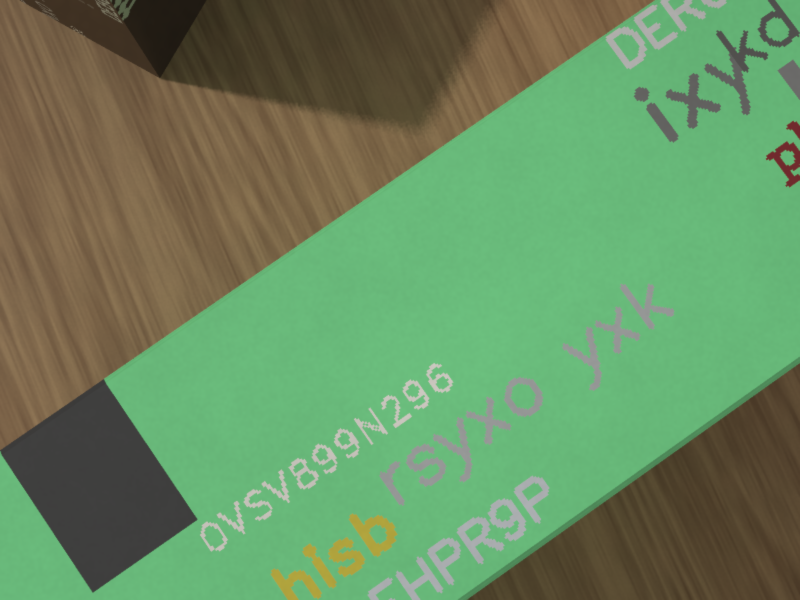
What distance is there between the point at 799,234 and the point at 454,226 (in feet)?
0.157

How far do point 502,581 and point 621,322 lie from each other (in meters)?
0.291

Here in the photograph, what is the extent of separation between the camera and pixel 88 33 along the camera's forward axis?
489 mm

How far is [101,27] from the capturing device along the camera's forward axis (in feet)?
1.522

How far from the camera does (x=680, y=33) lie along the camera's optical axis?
20.6 cm

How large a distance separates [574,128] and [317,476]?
6.0 centimetres

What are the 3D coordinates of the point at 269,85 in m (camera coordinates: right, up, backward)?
(-0.044, 0.073, -0.497)

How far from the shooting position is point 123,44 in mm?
472

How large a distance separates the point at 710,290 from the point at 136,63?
0.330 m

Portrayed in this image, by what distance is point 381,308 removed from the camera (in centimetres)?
20.2

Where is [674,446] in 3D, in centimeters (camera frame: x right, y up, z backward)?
(3.7, -2.0, -19.9)

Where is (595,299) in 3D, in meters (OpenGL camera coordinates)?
(0.027, 0.000, -0.202)

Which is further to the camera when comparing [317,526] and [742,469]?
[742,469]

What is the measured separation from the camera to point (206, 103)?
497mm

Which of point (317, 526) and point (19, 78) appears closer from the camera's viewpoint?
point (317, 526)

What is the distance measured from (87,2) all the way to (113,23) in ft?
0.040

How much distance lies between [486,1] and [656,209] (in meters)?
0.311

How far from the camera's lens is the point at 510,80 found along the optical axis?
49.7 centimetres

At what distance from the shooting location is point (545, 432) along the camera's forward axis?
0.654ft

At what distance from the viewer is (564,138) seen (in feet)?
0.670
